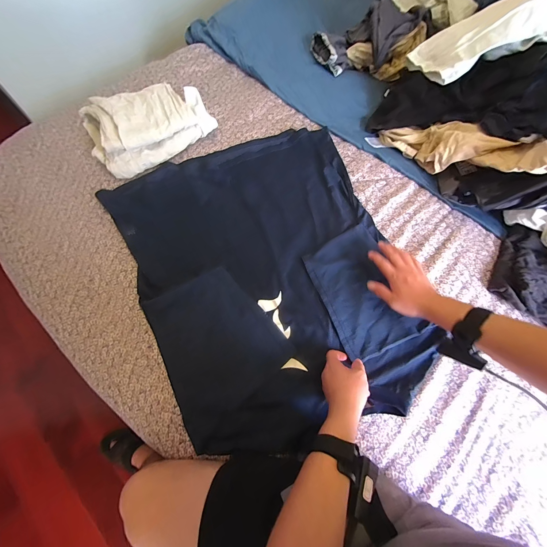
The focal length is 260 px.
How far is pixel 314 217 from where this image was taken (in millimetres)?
598

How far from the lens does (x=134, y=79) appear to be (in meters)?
0.756

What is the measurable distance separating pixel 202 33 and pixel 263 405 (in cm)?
107.6

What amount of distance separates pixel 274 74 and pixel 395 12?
13.76 inches

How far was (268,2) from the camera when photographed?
0.842 metres

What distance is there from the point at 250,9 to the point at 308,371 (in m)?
1.099

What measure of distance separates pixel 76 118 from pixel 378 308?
893 millimetres

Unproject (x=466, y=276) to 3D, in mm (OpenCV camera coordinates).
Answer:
(424, 7, 570)

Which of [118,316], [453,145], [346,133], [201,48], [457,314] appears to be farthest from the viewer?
[201,48]

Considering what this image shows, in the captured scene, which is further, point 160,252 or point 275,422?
point 160,252

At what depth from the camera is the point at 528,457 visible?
444mm

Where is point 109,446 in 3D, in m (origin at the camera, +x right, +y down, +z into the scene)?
(-0.476, 0.502, 0.749)

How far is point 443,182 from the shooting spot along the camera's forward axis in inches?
25.74

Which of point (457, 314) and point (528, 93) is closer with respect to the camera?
point (457, 314)

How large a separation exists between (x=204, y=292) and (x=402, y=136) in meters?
0.626

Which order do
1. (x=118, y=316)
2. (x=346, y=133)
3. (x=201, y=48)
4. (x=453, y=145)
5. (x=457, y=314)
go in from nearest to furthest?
(x=457, y=314) < (x=118, y=316) < (x=453, y=145) < (x=346, y=133) < (x=201, y=48)

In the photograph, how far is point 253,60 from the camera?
2.501 ft

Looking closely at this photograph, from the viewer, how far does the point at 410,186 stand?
0.659 m

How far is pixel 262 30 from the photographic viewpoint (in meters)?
0.803

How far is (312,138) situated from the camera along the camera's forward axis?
668 millimetres

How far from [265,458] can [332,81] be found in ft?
3.102

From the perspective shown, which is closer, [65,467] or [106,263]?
[106,263]

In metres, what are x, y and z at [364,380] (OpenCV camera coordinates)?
(0.144, 0.170, 0.410)
